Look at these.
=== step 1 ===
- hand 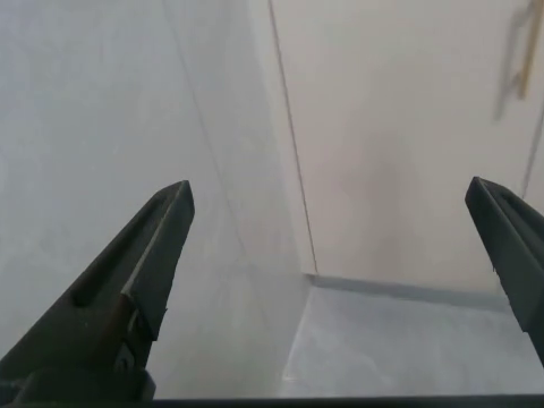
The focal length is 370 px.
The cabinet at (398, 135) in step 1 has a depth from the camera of 60.5 centimetres.
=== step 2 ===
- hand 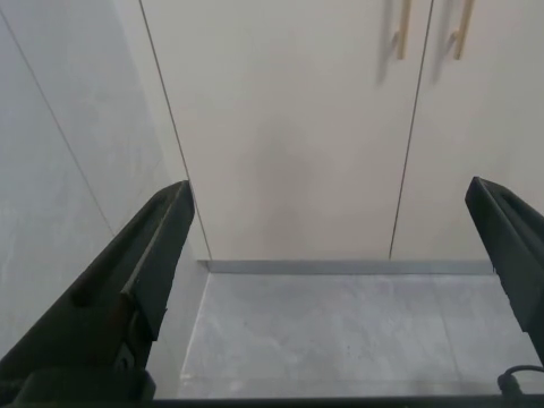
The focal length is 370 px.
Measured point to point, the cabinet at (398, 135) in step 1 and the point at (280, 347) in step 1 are 49.8 centimetres apart.
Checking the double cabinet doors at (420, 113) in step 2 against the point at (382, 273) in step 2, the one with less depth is the double cabinet doors at (420, 113) in step 2.
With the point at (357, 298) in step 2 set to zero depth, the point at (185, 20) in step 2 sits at -32.6 centimetres.
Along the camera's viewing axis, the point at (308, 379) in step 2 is 72.7 centimetres out.
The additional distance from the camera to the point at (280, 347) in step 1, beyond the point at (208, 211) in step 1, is 28.7 centimetres.
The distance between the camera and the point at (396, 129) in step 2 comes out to 59.8 centimetres.
